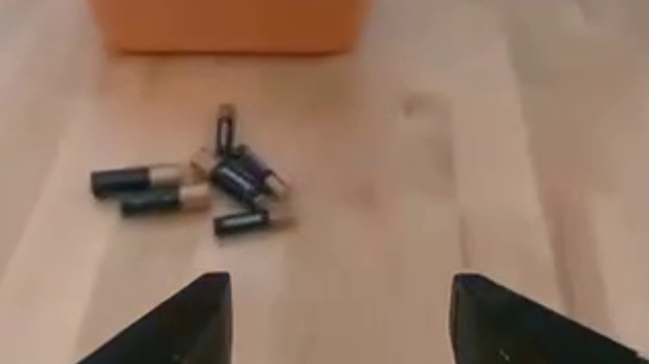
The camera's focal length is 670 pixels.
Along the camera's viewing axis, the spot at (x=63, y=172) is 38.8 centimetres out.
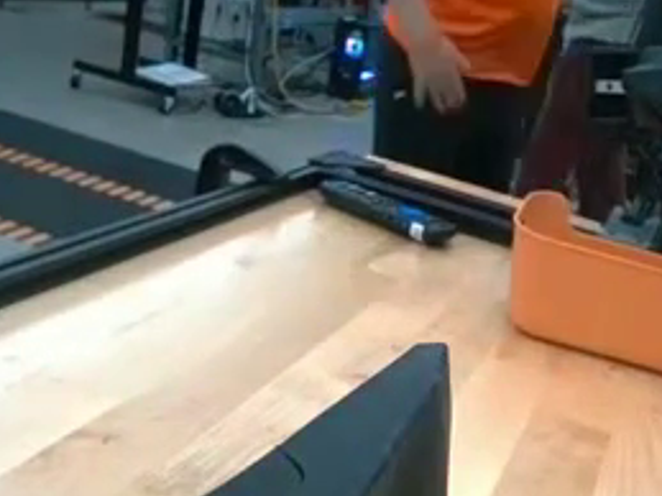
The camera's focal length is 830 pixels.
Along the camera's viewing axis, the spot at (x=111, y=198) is 306.9 centimetres out.
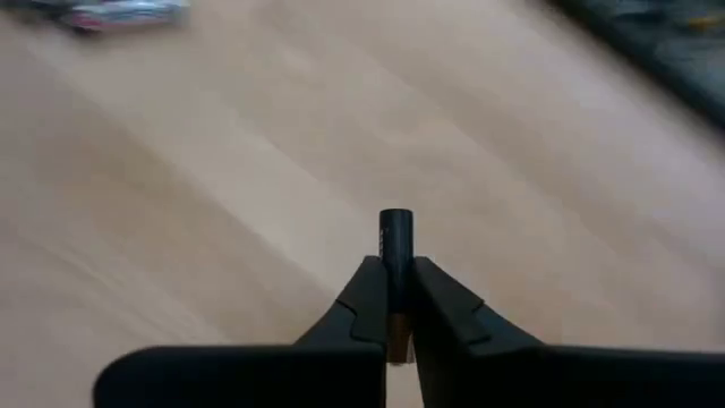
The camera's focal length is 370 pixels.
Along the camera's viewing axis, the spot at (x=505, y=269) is 21.3 centimetres out.
